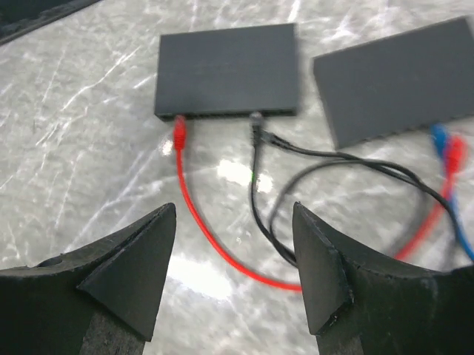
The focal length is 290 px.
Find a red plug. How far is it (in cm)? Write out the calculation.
Location: (180, 121)
Endpoints: (179, 115), (179, 151)
Span in the image = 151 − 115 = 36 px
Real span ≈ 4.0 cm
Distance from the camera = focal length × real span / span in the image = 290 × 4.0 / 36 = 32.2 cm
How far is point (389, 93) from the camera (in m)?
0.29
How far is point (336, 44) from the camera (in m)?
0.33
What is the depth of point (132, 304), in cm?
9.4
